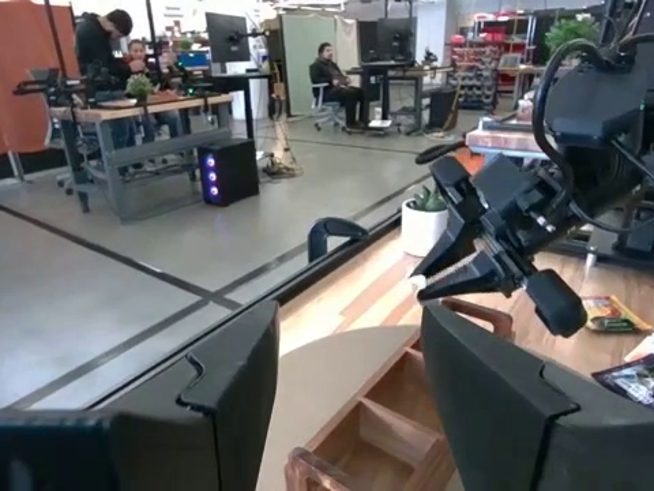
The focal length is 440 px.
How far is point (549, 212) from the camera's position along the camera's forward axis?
33.8 centimetres

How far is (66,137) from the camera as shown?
3.659 metres

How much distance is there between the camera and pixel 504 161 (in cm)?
34.9

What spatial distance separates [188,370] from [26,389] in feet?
7.306

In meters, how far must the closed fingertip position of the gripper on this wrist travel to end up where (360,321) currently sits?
0.445

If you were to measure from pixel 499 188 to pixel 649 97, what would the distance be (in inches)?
5.53

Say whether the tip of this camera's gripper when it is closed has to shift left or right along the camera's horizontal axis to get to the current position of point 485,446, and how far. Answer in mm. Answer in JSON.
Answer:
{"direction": "right", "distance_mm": 20}

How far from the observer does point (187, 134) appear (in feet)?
12.766

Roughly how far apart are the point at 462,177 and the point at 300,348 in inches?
9.92

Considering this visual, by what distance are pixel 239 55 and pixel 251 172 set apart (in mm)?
1075

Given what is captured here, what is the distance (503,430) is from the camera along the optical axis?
0.236ft

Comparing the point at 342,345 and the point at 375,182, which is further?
the point at 375,182

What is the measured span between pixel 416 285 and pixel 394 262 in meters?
0.272

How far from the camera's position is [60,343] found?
2123mm

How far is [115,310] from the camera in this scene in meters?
2.396

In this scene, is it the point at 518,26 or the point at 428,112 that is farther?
the point at 428,112

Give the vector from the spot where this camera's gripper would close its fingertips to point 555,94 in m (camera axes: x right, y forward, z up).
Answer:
(0.161, 0.218, 0.131)

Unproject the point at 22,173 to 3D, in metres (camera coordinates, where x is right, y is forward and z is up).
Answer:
(-3.169, 4.498, 0.745)

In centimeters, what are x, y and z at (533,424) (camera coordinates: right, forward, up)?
(3.0, 6.4, -2.6)

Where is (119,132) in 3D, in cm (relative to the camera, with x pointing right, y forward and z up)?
(-167.1, 350.7, 90.4)

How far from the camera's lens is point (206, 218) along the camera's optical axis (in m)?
3.684

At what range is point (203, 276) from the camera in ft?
8.947

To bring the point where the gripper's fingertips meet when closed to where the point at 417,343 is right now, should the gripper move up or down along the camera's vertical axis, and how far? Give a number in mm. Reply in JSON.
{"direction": "down", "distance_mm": 73}

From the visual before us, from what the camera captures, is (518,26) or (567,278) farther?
(518,26)

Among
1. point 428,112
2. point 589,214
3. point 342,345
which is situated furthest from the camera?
point 428,112

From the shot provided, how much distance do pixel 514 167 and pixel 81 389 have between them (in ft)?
6.533

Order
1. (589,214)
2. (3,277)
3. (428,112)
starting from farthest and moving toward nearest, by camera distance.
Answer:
(428,112)
(3,277)
(589,214)
